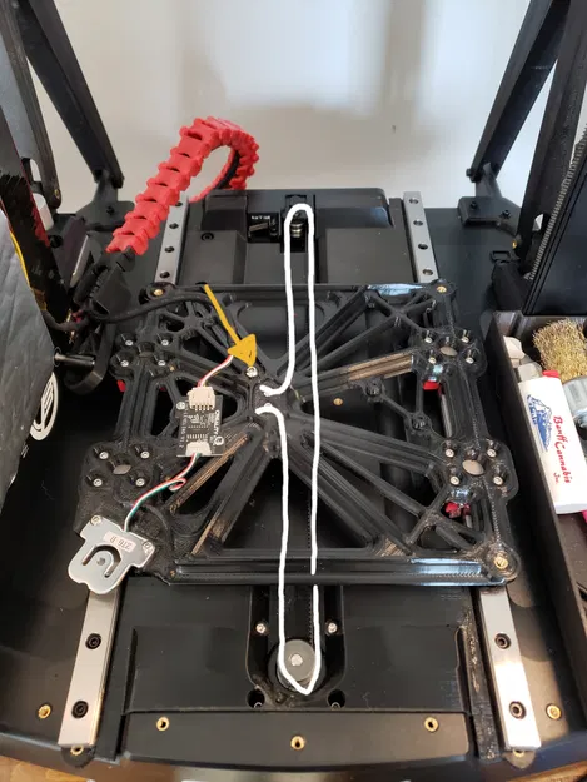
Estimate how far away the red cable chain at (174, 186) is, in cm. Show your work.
Edge pixels: (227, 121), (137, 255)
True span ≈ 11.3 cm
Span in the image = √((227 − 137)² + (255 − 121)²) = 161 px
Focal length ≈ 590 px
Depth = focal length × true span / span in the image = 590 × 11.3 / 161 = 41.4 cm
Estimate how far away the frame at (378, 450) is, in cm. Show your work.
Edge pixels: (79, 484), (518, 484)
True span ≈ 23.0 cm
Span in the image = 518 − 79 = 439 px
Depth = focal length × true span / span in the image = 590 × 23.0 / 439 = 30.9 cm
